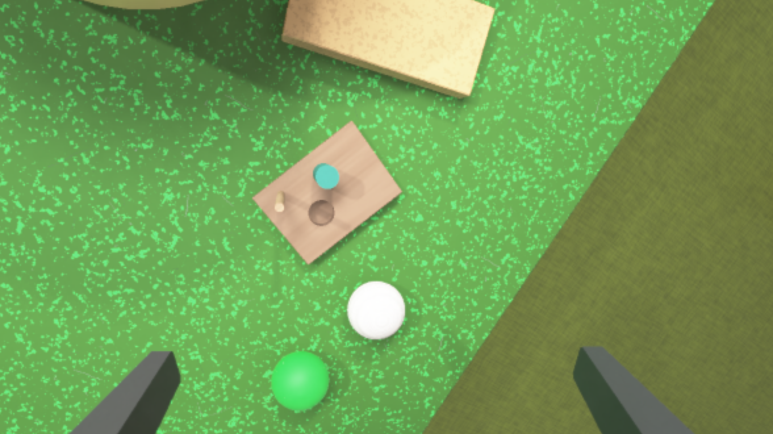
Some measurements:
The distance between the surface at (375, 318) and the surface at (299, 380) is 6cm.
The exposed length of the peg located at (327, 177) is 3cm.
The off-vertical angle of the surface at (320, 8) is 90°.
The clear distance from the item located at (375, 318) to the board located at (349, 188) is 3cm.
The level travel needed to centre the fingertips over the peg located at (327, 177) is 3cm.
